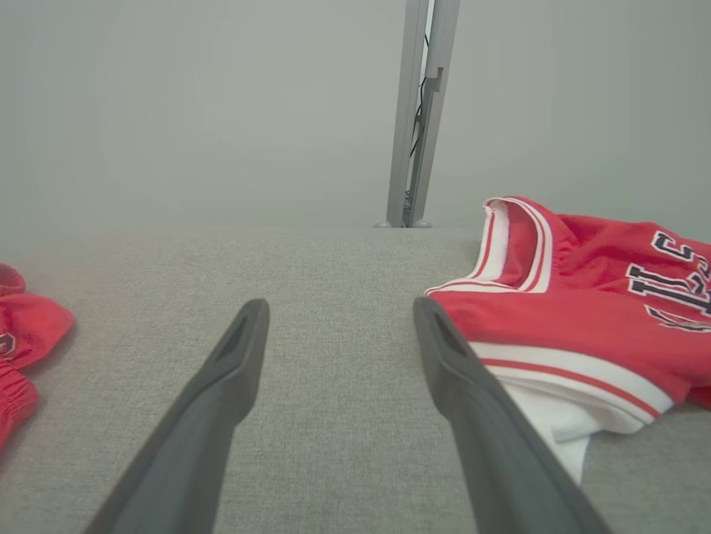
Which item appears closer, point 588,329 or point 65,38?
point 588,329

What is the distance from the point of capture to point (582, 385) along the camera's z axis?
16.7cm

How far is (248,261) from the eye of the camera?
317mm

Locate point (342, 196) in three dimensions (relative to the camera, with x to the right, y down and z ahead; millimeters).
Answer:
(-23, -125, 650)

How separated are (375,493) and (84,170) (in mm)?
706

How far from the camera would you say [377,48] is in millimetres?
523

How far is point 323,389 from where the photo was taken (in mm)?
201

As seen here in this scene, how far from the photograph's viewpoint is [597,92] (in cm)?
56.1

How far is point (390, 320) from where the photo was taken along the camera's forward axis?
250mm

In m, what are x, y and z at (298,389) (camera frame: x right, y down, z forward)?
(-0.031, 0.067, 0.201)

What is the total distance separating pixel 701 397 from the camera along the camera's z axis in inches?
7.68

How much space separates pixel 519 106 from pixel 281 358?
56.1 cm

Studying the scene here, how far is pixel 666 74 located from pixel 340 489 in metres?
0.736

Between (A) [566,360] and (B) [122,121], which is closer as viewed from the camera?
(A) [566,360]

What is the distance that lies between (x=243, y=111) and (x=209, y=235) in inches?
11.51

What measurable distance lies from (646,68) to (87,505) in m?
0.794

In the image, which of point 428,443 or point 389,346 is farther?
point 389,346

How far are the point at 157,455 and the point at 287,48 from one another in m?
0.582

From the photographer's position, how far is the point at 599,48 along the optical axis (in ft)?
1.730

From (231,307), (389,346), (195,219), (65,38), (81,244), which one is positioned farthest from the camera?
(195,219)

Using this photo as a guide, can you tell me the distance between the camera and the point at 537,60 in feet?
1.766

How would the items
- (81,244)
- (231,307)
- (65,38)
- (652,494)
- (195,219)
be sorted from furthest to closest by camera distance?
(195,219), (65,38), (81,244), (231,307), (652,494)

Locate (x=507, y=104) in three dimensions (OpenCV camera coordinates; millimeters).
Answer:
(241, -256, 574)
